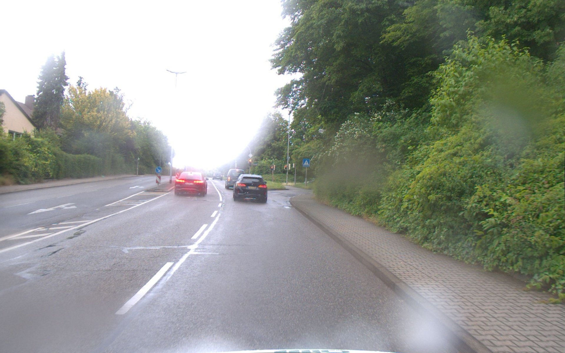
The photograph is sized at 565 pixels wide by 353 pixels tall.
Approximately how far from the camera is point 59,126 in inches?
2360

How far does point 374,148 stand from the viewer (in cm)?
2091

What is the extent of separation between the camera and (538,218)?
6.64 meters

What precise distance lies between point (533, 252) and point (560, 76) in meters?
5.35

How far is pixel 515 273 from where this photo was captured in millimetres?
6978

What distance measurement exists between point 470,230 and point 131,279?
592 cm

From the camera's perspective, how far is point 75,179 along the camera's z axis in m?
45.4

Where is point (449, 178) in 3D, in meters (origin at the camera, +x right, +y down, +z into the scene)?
(3.07, 0.08, 9.01)

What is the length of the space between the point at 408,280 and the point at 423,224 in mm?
3884

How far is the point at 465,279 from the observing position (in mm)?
6717

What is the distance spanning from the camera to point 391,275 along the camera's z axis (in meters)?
6.84

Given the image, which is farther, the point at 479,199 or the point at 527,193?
the point at 479,199

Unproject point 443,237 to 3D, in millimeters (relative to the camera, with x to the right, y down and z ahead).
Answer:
(2991, 1165, 9113)

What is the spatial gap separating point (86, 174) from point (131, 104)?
61.9 ft

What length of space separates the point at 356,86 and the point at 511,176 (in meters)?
20.4

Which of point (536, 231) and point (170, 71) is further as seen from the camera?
point (170, 71)

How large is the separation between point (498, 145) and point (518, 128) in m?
0.42

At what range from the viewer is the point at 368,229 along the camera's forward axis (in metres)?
12.8

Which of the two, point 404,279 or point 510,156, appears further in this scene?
point 510,156

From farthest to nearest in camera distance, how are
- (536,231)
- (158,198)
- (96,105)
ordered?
(96,105)
(158,198)
(536,231)

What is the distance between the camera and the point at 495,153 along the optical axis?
8267mm

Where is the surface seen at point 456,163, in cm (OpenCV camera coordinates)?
(321, -18, 900)

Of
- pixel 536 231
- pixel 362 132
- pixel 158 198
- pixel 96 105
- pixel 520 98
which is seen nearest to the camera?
pixel 536 231
